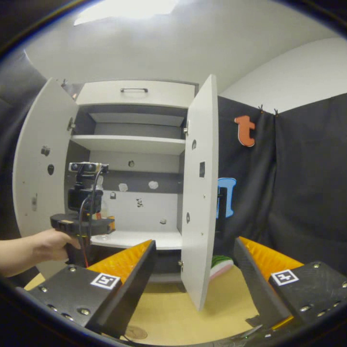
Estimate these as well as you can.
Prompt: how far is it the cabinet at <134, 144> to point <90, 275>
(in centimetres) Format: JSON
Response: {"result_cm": 60.3}

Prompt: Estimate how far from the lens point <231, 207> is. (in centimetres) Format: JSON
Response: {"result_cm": 96.3}

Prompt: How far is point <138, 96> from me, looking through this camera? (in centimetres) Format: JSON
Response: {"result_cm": 54.3}

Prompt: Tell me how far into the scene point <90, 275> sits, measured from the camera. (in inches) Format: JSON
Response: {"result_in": 2.7}

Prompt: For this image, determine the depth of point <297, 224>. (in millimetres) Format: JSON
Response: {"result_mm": 748}

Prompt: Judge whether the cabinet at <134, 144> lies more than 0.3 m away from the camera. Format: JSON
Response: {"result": true}

